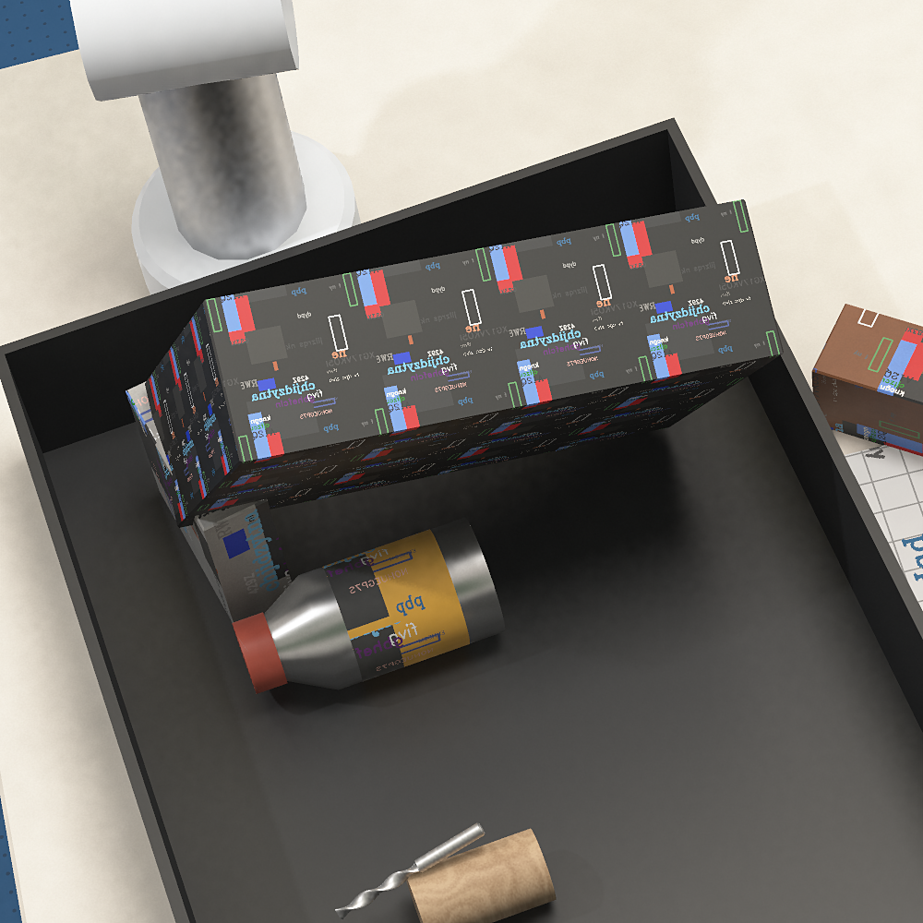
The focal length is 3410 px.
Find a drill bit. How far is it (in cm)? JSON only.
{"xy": [415, 868], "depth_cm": 128.6}
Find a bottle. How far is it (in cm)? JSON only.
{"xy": [375, 612], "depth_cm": 133.7}
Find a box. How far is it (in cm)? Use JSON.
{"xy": [460, 360], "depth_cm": 124.9}
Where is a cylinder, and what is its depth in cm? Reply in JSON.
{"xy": [484, 882], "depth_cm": 128.4}
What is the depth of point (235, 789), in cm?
135.1
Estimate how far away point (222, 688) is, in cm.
137.9
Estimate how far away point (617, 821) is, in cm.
132.3
